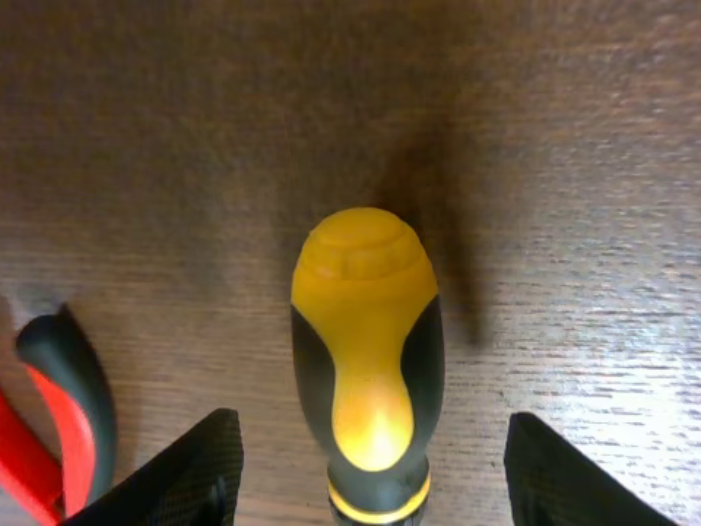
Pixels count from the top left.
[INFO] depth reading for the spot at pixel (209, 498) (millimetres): 81
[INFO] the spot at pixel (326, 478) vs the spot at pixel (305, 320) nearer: spot at pixel (305, 320)
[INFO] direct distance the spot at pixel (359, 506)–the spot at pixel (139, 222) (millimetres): 82
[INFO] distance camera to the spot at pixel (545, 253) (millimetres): 97
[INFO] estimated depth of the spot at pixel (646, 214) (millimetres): 90
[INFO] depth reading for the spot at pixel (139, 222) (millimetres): 115
